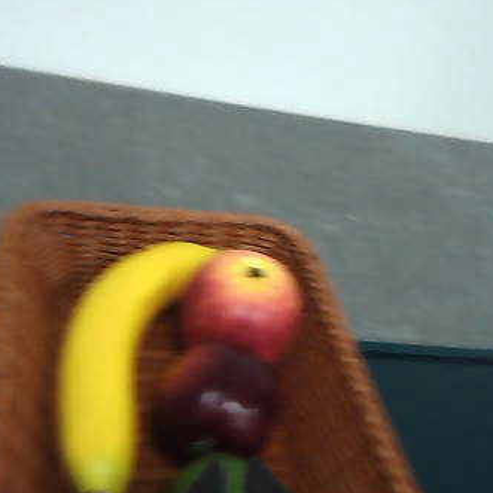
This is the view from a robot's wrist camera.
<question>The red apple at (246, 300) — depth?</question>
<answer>0.369 m.</answer>
